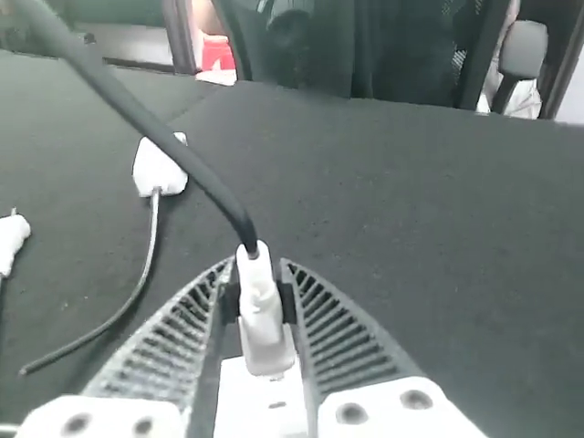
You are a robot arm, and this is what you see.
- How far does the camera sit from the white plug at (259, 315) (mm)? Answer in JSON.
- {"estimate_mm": 116}
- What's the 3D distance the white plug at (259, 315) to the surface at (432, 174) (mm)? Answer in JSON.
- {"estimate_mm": 192}
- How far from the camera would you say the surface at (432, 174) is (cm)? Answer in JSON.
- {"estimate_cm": 27.0}
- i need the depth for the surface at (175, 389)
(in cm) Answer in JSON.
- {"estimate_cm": 8.1}
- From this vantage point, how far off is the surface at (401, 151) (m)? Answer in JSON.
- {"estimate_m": 0.295}
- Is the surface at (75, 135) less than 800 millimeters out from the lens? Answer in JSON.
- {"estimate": true}
